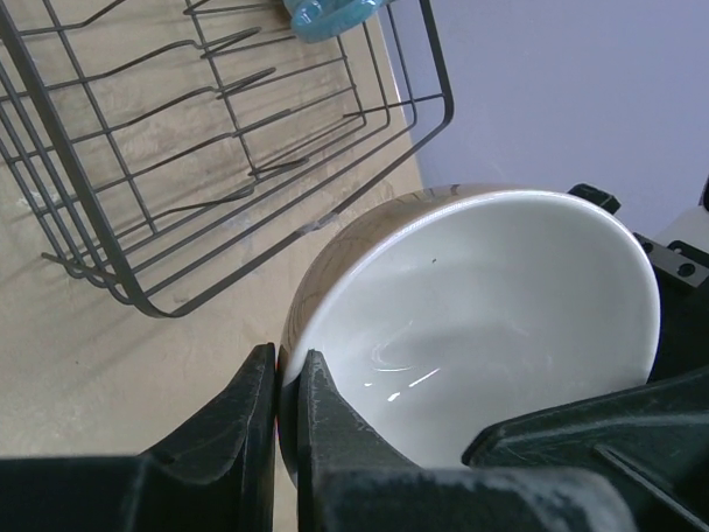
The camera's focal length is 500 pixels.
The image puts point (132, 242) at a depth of 330 millimeters.
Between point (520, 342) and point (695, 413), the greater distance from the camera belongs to point (520, 342).
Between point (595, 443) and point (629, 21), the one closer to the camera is point (595, 443).
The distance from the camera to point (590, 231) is 143 millimeters.
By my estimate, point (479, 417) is 175 millimeters from the camera.
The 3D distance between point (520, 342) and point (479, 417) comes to 29 millimeters.
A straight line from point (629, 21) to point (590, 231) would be 561 millimeters long.
